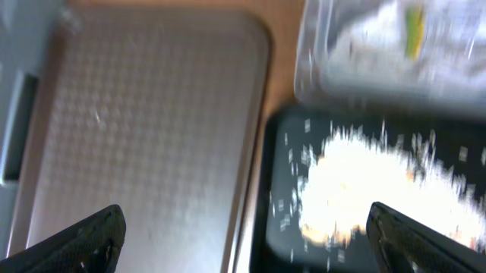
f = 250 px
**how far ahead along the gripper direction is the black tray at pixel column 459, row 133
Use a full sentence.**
The along-axis distance from the fingertips to the black tray at pixel column 459, row 133 works out to 14 cm.

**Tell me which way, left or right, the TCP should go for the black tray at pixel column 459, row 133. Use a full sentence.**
In the photo, the black tray at pixel column 459, row 133 is found to the right of the gripper.

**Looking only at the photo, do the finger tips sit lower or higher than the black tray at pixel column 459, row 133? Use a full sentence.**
In the photo, the finger tips appear lower than the black tray at pixel column 459, row 133.

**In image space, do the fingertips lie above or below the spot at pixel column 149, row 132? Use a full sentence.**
The fingertips appear below the spot at pixel column 149, row 132 in the photo.

